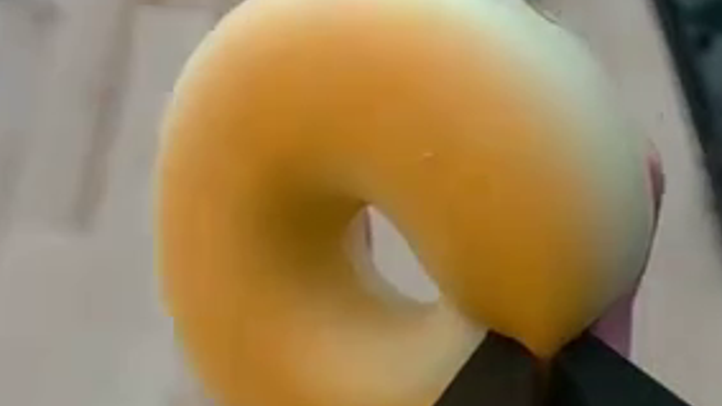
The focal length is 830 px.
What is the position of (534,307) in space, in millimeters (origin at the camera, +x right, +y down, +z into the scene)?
(21, 13, 97)

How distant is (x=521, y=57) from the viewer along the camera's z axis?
9.4cm

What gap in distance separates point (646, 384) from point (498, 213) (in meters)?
0.025

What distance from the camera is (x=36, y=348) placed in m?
0.379

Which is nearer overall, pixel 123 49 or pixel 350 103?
pixel 350 103

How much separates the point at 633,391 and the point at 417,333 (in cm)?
3.7

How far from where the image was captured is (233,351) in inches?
4.63

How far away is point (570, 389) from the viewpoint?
8.5 cm

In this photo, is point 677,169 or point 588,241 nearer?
point 588,241

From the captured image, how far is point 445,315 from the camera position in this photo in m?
0.110

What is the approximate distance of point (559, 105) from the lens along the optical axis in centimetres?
9.3

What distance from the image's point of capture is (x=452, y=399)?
0.081 meters

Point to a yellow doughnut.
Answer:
(389,223)

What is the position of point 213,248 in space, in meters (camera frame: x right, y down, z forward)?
(-0.020, 0.006, 0.116)

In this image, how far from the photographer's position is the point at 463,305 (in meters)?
0.104

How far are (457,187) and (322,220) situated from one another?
2.6 centimetres

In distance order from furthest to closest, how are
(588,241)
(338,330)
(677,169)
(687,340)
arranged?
(677,169)
(687,340)
(338,330)
(588,241)

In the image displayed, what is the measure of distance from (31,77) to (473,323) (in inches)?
16.64
